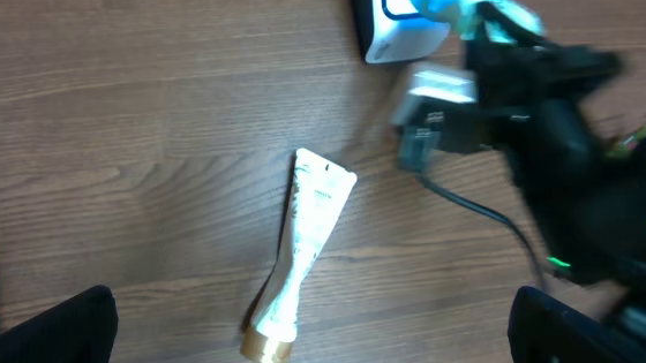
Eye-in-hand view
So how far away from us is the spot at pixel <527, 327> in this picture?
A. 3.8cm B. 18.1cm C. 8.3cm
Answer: C. 8.3cm
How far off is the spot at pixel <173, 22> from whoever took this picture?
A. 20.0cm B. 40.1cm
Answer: B. 40.1cm
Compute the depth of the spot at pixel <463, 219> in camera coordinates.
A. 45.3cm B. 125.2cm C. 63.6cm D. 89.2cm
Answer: A. 45.3cm
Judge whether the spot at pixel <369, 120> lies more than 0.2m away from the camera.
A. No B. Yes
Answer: B. Yes
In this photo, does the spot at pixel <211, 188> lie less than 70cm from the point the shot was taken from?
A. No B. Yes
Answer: B. Yes
